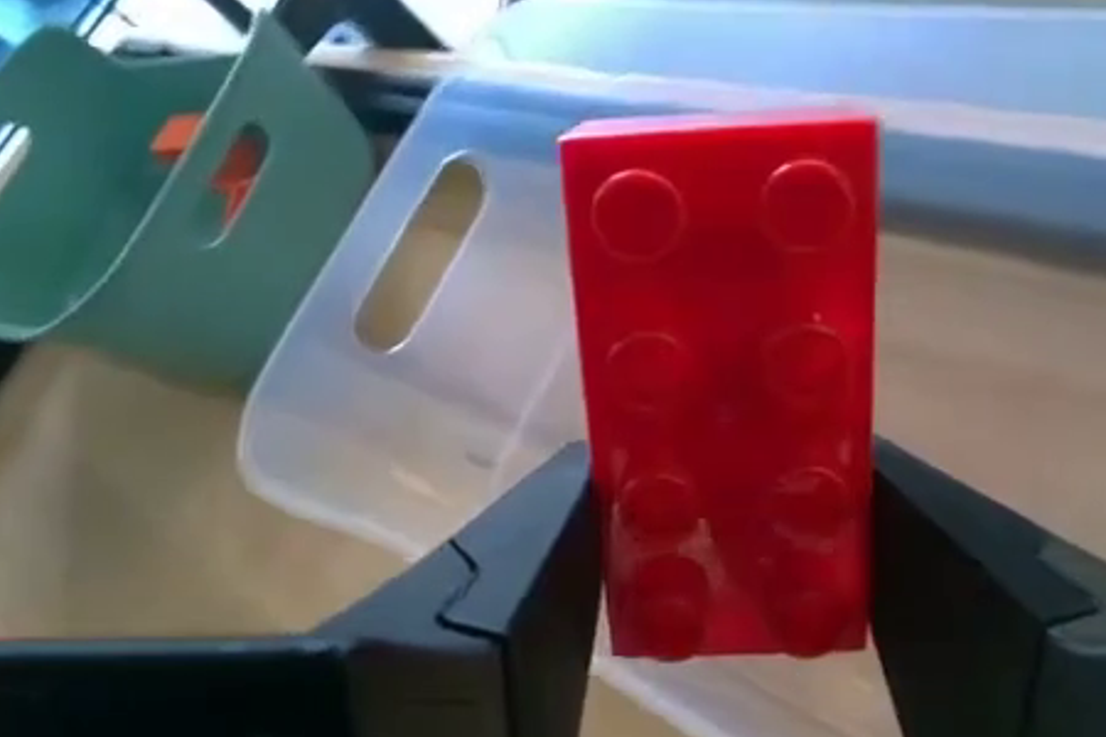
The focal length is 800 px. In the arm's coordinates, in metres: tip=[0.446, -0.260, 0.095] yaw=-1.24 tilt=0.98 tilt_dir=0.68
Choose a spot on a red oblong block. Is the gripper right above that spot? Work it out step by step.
Red oblong block: pixel (718, 382)
Where the gripper would land: (731, 471)
Gap right in the image: about 0.008 m
Gap up in the image: about -0.001 m
Image right, in the arm's axes = (cos(yaw), sin(yaw)) = (cos(-1.24), sin(-1.24)) = (0.325, -0.946)
Image up, in the arm's axes = (-sin(yaw), cos(yaw)) = (0.946, 0.325)
Move = gap right * image right + gap up * image up = 0.008 * (0.325, -0.946) + (-0.001) * (0.946, 0.325) = (0.002, -0.008) m
New position = tip + move = (0.446, -0.260) + (0.002, -0.008) = (0.448, -0.268) m
Distance to move = sqrt(0.002^2 + (-0.008)^2) = 0.008 m
Lined up (within 0.02 m)? 0.008 < 0.02, so yes
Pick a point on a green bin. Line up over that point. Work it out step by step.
Green bin: pixel (74, 183)
Where the gripper would land: (731, 471)
Gap right in the image: about -0.350 m
Gap up in the image: about 0.219 m
Image right, in the arm's axes = (cos(yaw), sin(yaw)) = (cos(-1.24), sin(-1.24)) = (0.325, -0.946)
Image up, in the arm's axes = (-sin(yaw), cos(yaw)) = (0.946, 0.325)
Move = gap right * image right + gap up * image up = -0.350 * (0.325, -0.946) + 0.219 * (0.946, 0.325) = (0.093, 0.402) m
New position = tip + move = (0.446, -0.260) + (0.093, 0.402) = (0.539, 0.142) m
Distance to move = sqrt(0.093^2 + 0.402^2) = 0.413 m
Lined up to begin with (within 0.02 m)? 0.413 >= 0.02, so no
